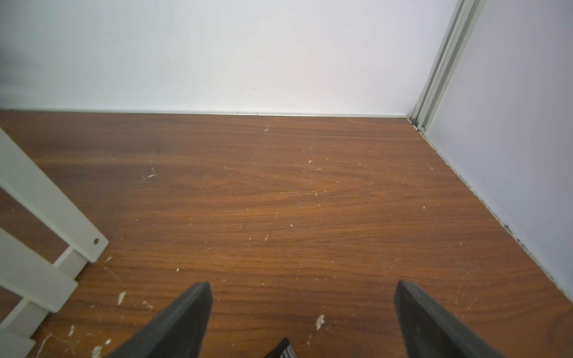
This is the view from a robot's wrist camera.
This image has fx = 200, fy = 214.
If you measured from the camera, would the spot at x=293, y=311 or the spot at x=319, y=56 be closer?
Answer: the spot at x=293, y=311
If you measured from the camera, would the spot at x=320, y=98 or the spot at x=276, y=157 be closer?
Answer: the spot at x=276, y=157
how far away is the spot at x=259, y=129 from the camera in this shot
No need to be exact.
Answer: 0.41m
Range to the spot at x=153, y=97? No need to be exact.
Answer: 0.46m
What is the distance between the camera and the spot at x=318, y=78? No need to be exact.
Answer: 0.43m
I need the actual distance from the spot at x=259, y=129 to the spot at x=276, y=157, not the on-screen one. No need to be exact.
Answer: 0.10m
